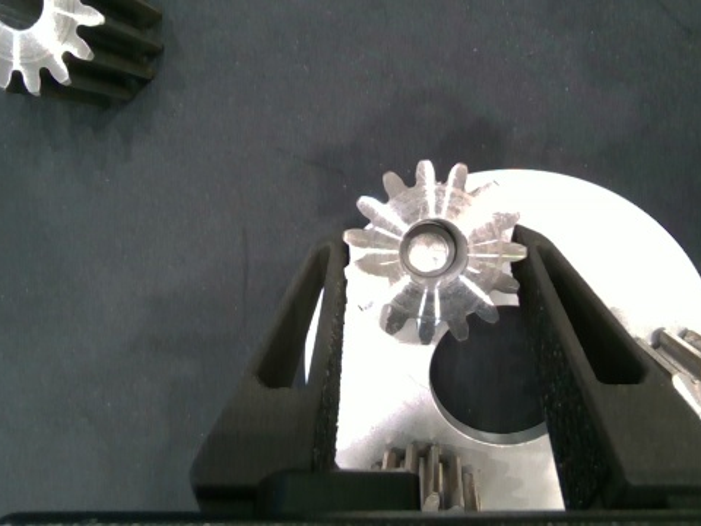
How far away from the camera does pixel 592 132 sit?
0.474 ft

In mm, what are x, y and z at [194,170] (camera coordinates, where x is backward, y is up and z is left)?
(-170, 33, 54)

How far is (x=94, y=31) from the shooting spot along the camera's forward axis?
141 mm

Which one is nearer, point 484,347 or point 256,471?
point 256,471

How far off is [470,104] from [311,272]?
0.084 metres

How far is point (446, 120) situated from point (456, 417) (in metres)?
0.103

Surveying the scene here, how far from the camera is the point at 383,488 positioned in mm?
60

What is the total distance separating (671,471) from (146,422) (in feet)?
0.610

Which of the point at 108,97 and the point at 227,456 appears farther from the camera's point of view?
the point at 108,97

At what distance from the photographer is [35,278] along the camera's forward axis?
19.0 cm

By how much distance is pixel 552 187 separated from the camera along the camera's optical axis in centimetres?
14.3

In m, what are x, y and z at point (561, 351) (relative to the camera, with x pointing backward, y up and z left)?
(-0.082, -0.016, -0.038)

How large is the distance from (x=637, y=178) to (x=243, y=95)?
13.2cm

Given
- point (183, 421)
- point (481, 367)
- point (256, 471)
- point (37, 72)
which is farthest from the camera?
point (183, 421)

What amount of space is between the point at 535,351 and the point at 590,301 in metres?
0.017

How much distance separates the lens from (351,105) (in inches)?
6.16

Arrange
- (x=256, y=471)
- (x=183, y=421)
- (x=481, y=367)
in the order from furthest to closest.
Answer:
(x=183, y=421)
(x=481, y=367)
(x=256, y=471)

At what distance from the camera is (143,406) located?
193 millimetres

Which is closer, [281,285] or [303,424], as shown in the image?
[303,424]

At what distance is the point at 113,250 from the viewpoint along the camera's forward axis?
0.182 m

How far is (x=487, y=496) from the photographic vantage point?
6.47 inches

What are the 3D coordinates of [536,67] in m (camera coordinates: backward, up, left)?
(-0.144, 0.061, -0.059)

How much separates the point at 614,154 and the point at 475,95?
0.048m
